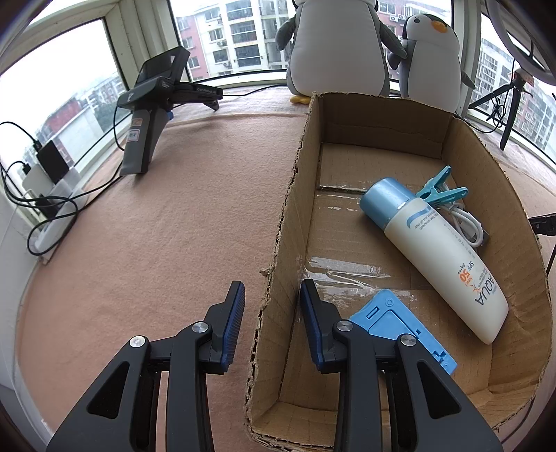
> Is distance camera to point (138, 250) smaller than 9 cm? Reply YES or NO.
NO
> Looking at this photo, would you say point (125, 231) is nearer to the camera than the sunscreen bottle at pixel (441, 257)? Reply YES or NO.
NO
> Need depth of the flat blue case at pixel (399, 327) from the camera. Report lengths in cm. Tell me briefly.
Maybe 9.3 cm.
